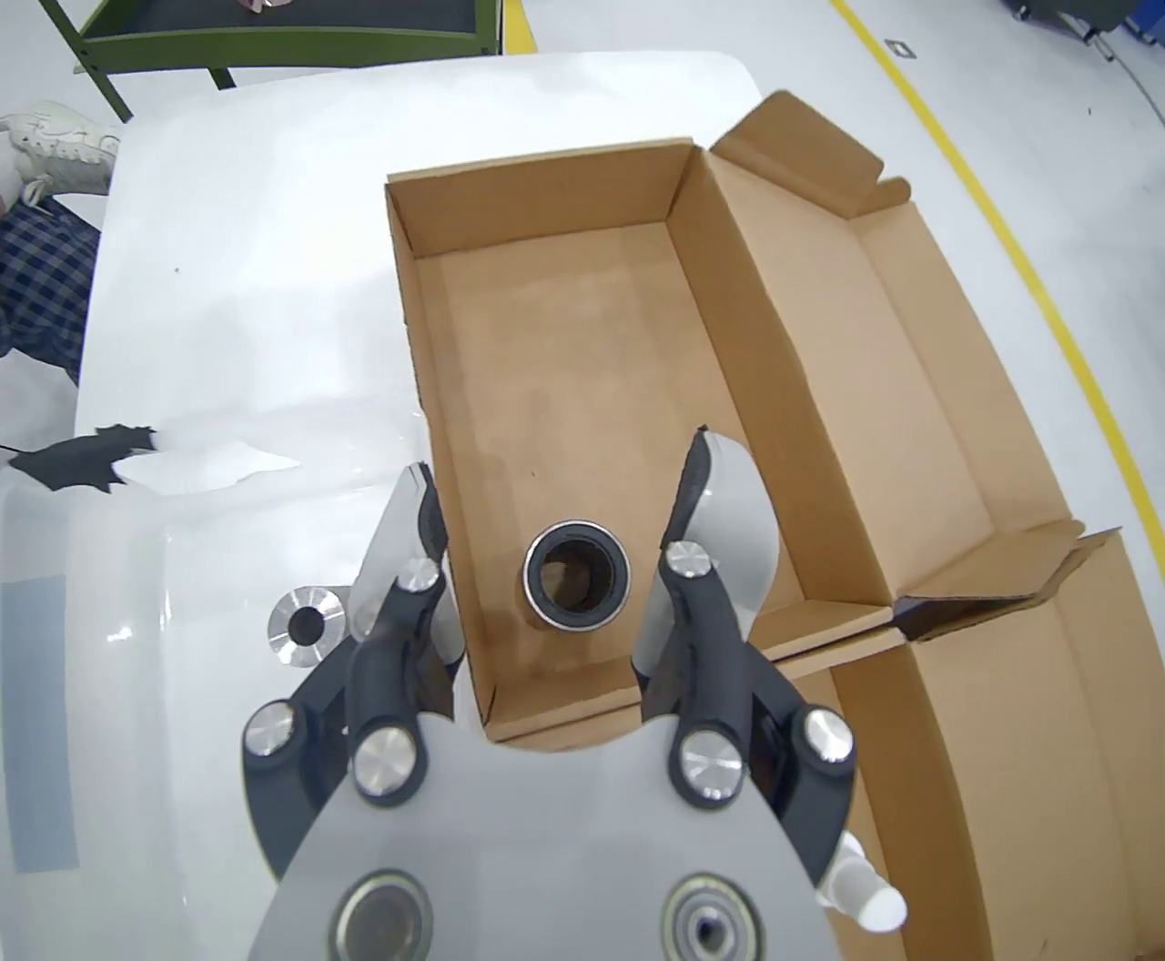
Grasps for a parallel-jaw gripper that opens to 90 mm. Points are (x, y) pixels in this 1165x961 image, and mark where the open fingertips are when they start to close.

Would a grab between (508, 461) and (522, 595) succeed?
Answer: No

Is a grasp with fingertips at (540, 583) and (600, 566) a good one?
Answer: No

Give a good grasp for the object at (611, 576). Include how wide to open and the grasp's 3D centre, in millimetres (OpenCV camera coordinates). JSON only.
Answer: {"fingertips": [[560, 507], [582, 645]], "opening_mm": 72, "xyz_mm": [2, 59, 230]}

